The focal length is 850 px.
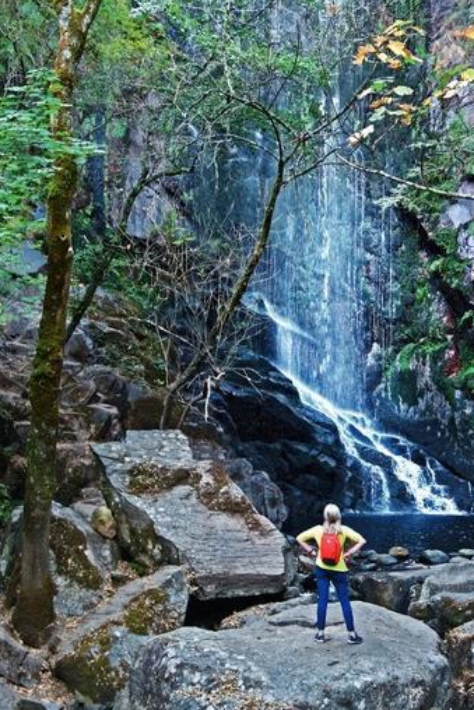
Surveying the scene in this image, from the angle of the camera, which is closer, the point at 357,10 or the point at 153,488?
the point at 153,488

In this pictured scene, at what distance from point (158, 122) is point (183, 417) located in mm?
4655

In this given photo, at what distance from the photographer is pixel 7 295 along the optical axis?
1085 cm

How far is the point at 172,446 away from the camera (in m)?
10.1

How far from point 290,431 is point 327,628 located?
41.4 feet

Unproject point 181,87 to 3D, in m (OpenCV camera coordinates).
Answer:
(-0.83, -4.07, 13.08)

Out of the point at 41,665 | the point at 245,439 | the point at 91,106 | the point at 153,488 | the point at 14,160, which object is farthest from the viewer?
the point at 245,439

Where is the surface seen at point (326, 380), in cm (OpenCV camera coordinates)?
(233, 68, 2174)

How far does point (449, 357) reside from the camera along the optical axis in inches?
823

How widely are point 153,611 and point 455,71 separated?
211 inches

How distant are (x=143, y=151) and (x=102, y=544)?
31.2 ft

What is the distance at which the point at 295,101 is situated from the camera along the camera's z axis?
1565cm

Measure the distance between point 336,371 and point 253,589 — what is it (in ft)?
45.7

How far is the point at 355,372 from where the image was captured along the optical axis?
22.3 meters

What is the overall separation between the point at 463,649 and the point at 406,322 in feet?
52.5

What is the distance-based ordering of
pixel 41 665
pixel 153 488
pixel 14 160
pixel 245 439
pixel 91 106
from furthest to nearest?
pixel 245 439 → pixel 91 106 → pixel 153 488 → pixel 41 665 → pixel 14 160

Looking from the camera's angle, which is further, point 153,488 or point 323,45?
point 323,45

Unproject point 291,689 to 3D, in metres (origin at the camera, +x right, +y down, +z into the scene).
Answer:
(0.35, 2.12, 5.28)

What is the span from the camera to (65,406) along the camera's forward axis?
12.0 meters

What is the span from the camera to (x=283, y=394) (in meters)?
19.4

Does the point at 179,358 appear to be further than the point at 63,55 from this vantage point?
Yes

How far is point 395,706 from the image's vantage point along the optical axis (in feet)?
18.2

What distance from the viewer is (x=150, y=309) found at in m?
16.1
